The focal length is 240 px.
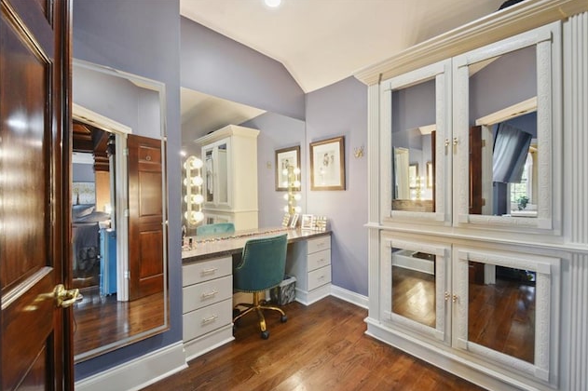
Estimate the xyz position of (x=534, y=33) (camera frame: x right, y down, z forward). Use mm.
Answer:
(1357, -913, 1377)

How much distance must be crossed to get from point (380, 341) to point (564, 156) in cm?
180

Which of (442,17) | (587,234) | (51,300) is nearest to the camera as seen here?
(51,300)

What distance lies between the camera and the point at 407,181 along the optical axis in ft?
6.46

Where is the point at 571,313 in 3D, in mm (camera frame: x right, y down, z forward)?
(1489, 631, 1309)

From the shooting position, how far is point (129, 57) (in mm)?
1595

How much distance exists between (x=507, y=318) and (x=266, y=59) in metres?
3.13

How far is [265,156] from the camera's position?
2930 millimetres

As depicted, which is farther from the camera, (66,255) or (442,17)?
(442,17)

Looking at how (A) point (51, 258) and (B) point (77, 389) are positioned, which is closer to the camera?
(A) point (51, 258)

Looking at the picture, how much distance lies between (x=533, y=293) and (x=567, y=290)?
0.47 feet

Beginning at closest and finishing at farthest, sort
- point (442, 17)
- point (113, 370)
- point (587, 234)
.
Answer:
point (587, 234) < point (113, 370) < point (442, 17)

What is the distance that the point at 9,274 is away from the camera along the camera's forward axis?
22.7 inches

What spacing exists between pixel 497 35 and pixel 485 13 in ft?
2.33

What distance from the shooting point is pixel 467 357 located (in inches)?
65.5

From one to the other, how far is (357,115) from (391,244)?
1.46m

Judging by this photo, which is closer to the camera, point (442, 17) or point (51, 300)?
point (51, 300)

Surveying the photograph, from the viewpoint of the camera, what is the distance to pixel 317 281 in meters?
2.88

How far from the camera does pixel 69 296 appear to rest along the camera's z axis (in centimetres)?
87

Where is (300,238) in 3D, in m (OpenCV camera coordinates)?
(0.07, 0.47, 2.65)

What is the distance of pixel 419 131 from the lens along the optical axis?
6.23 ft

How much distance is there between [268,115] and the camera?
2848 millimetres

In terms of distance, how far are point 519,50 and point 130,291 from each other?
2.87m
